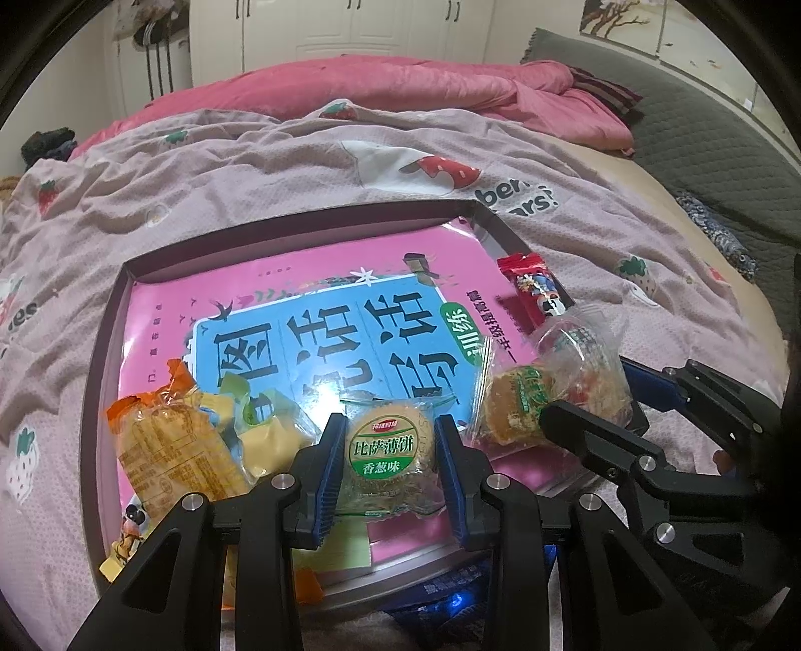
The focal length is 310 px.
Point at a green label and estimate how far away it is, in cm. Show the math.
Location: (382, 448)
Edge pixels: (351, 464), (417, 430)
Apparent span = sqrt((417 - 351)**2 + (464 - 430)**2) = 74 px
Actual span ~ 2.6 cm
Depth = focal length * actual span / apparent span = 310 * 2.6 / 74 = 10.9 cm
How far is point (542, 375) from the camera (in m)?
0.14
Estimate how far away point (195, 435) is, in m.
0.09
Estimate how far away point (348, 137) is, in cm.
33.1
